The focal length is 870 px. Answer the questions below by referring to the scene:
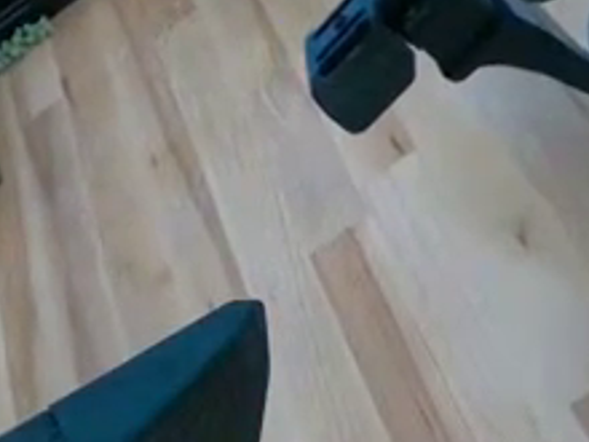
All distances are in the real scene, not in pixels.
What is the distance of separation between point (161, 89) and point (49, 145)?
0.344 ft

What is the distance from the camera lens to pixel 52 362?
589 mm

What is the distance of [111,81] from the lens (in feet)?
2.25

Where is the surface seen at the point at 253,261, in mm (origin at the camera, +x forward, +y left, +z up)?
(536, 23, -24)

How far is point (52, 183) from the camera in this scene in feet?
2.20

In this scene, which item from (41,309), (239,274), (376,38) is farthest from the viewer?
(41,309)

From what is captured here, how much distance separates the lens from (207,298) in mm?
542

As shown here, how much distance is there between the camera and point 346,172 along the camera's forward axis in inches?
20.71

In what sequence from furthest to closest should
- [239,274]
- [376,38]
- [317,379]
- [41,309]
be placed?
1. [41,309]
2. [239,274]
3. [317,379]
4. [376,38]

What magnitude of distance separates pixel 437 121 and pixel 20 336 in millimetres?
318

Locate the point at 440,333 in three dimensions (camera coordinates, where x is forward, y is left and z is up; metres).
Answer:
(0.449, -0.077, -0.058)

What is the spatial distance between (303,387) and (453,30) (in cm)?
27.2

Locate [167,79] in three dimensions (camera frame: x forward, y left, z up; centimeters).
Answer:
(65.2, 9.0, 10.5)

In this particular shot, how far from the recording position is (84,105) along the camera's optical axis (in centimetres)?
69.1

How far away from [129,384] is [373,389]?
384 mm

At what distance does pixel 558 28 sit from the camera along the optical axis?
16.92 inches

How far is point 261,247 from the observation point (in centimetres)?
53.7

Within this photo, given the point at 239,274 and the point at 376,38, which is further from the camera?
the point at 239,274

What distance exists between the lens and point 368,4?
0.857 ft

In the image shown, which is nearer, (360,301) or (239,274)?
(360,301)

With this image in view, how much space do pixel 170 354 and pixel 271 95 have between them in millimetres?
506

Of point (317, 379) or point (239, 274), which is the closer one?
point (317, 379)

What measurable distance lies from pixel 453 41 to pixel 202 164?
355 millimetres
